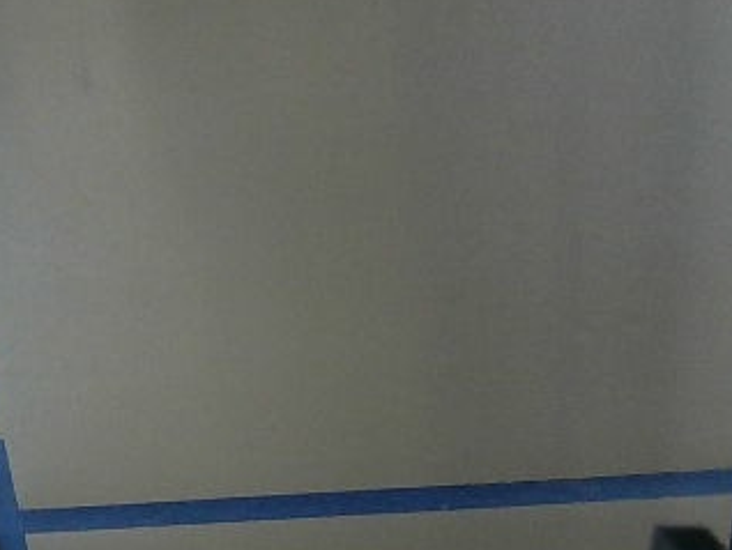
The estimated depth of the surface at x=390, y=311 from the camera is 32 centimeters.
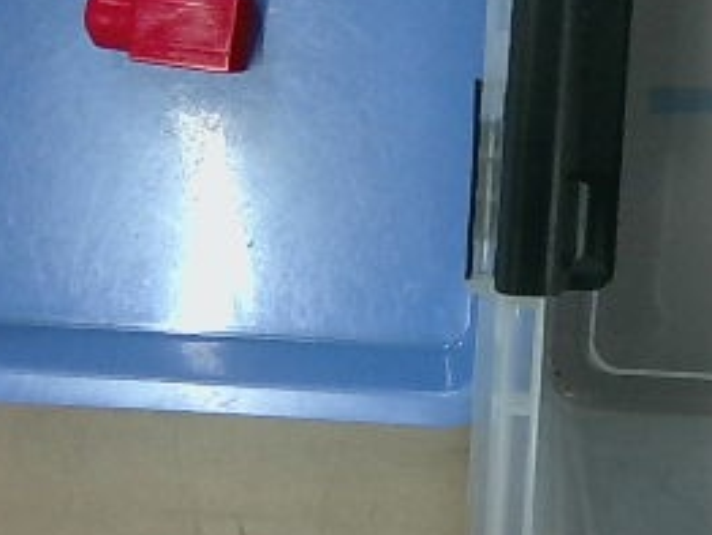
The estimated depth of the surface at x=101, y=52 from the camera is 49 centimeters.
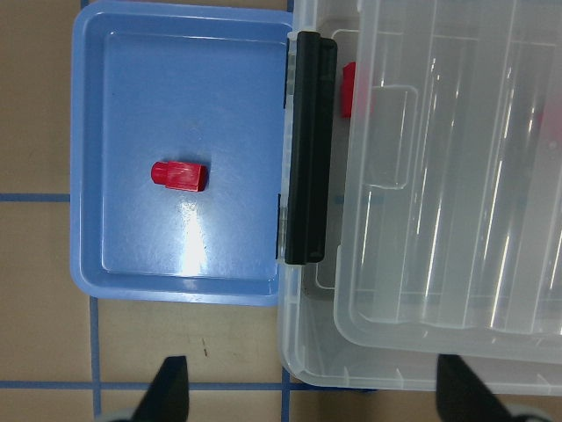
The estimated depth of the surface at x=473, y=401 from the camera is 12 centimeters.
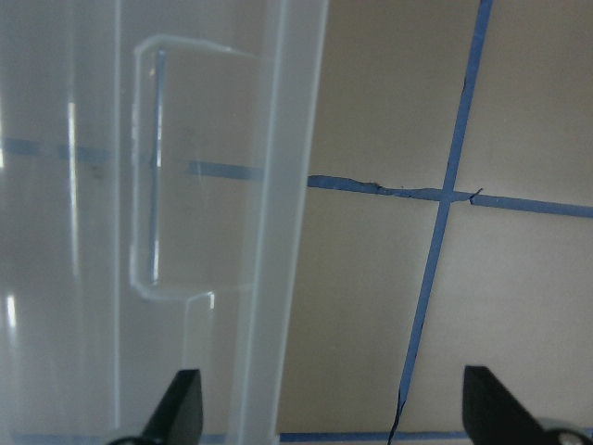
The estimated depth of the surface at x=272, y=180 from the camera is 33 centimeters.
